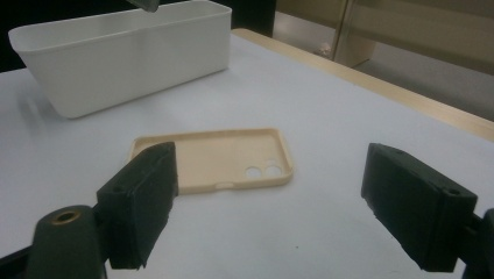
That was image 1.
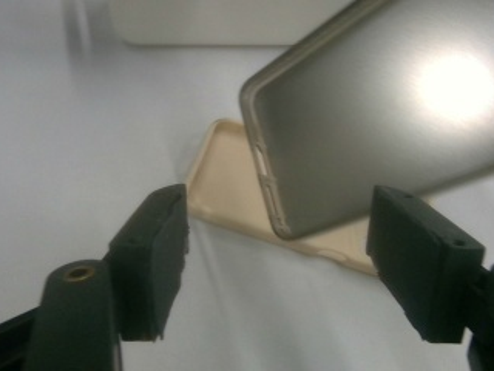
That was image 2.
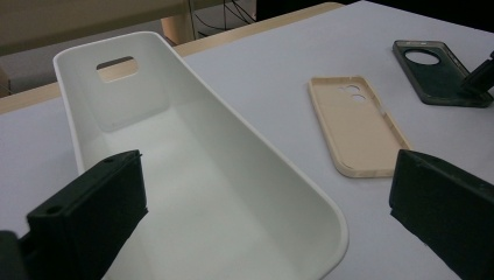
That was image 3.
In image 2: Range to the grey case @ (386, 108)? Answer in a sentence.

The camera is 13.5 cm from the grey case @ (386, 108).

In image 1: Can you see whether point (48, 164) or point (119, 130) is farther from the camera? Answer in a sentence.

That would be point (119, 130).

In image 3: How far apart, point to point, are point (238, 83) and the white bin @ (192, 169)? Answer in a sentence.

They're about 16.5 cm apart.

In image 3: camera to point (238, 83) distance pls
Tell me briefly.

36.5 cm, roughly.

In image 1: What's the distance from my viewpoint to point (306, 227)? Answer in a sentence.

It's 21.4 cm away.

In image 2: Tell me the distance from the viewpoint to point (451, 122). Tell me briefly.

Looks like 12.6 cm.

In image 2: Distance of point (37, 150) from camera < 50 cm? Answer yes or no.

yes

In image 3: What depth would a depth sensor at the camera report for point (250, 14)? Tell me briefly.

194.6 cm from the camera.

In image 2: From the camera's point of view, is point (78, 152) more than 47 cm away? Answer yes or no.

no

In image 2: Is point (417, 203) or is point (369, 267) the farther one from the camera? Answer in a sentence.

My answer is point (369, 267).

